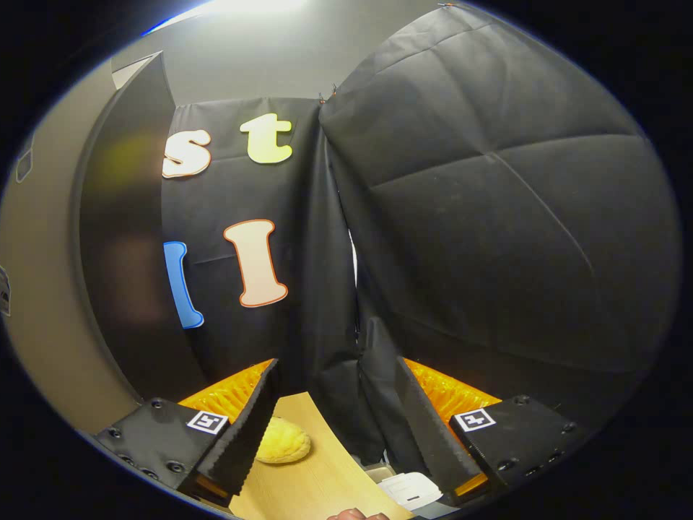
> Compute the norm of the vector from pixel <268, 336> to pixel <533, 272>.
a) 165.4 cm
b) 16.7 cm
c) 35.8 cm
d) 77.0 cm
d) 77.0 cm
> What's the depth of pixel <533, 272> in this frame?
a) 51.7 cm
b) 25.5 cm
b) 25.5 cm
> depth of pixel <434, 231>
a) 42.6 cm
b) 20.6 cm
a) 42.6 cm
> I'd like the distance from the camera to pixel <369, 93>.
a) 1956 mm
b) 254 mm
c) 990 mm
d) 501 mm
d) 501 mm
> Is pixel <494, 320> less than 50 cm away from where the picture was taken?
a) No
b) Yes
b) Yes
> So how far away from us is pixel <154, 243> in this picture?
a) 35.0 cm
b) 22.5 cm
a) 35.0 cm
